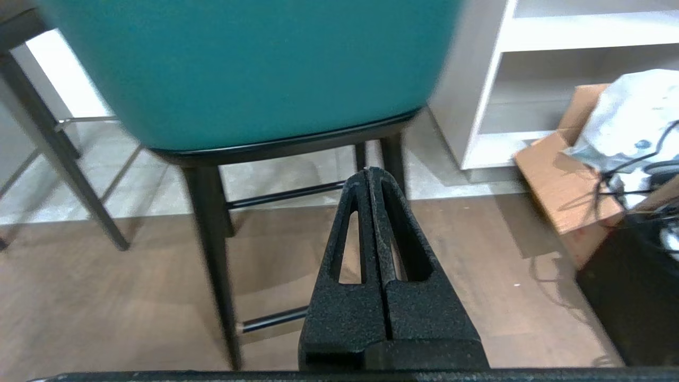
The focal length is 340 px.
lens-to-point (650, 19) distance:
0.858 m
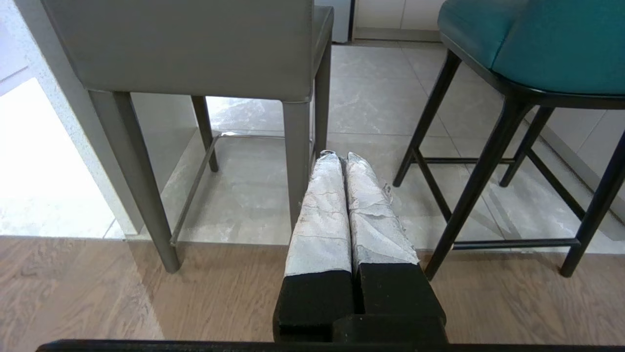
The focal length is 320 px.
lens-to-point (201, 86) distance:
0.482 m
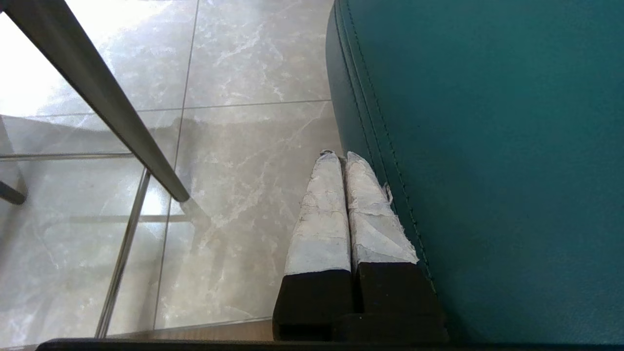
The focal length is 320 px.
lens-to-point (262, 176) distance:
0.821 m
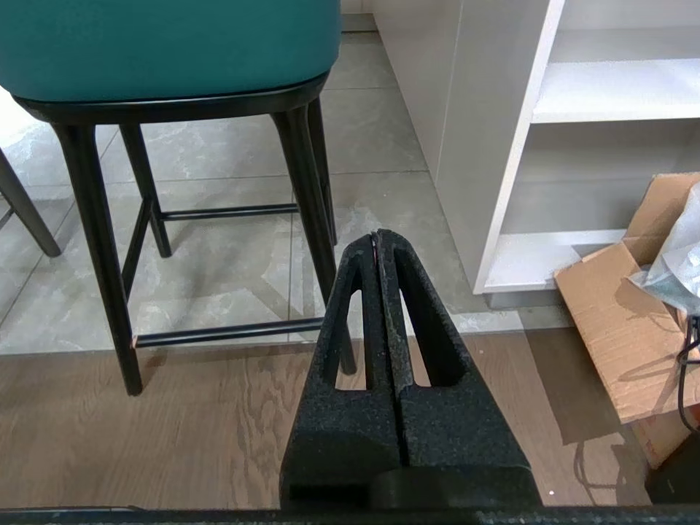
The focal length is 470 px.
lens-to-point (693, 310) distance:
0.684 m
